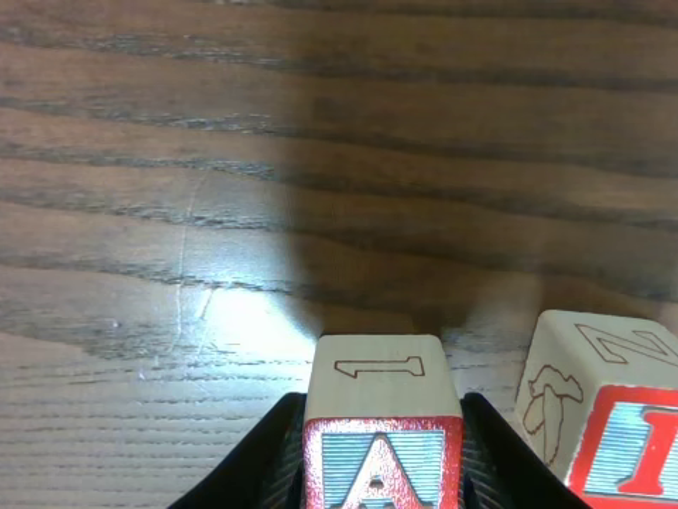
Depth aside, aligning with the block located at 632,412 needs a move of 4.7cm to the right and 1.0cm up.
